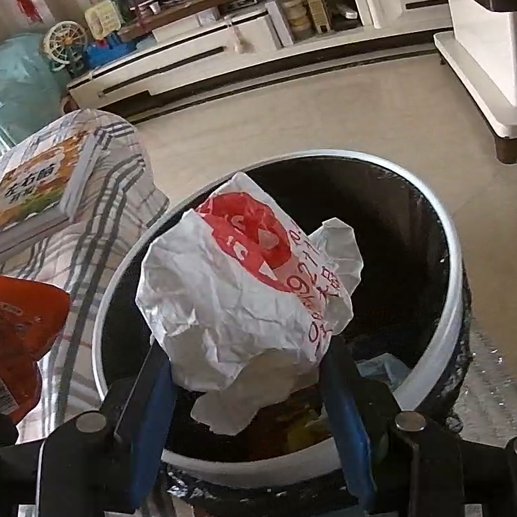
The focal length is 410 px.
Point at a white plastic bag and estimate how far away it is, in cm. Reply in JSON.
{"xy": [242, 297], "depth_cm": 9.9}
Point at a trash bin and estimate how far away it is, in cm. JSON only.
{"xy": [412, 297], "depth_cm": 23.3}
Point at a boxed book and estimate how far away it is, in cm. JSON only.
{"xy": [35, 200], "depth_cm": 39.9}
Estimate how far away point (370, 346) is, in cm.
25.7
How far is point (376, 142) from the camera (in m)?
1.108
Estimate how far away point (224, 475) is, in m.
0.134
